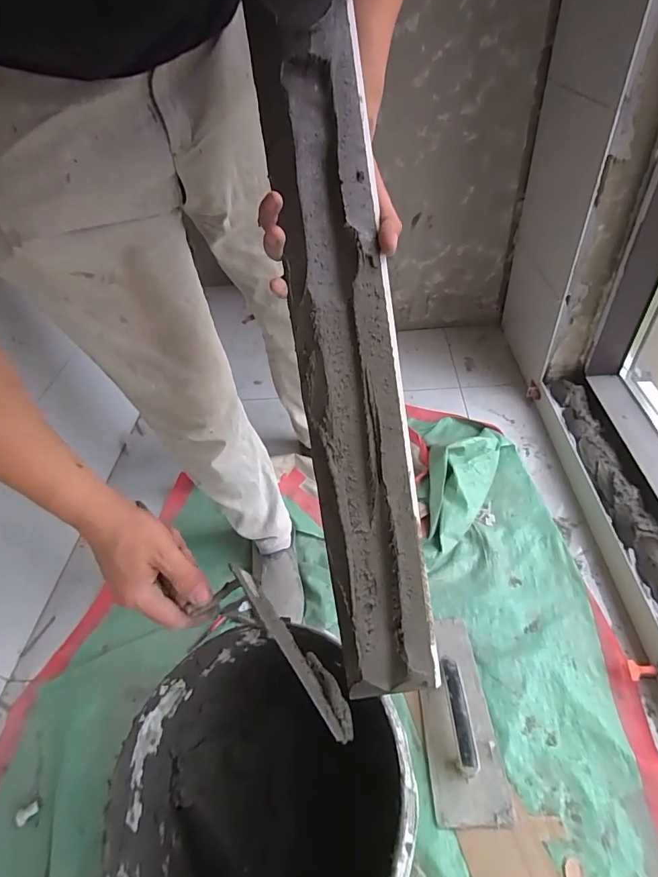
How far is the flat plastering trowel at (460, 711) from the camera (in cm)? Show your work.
Edges: (446, 619), (476, 828)
Real span ≈ 35.5 cm
Apparent span = √((476 - 446)² + (828 - 619)²) = 211 px
Focal length ≈ 440 px
Distance = focal length · real span / apparent span = 440 · 35.5 / 211 = 74.0 cm
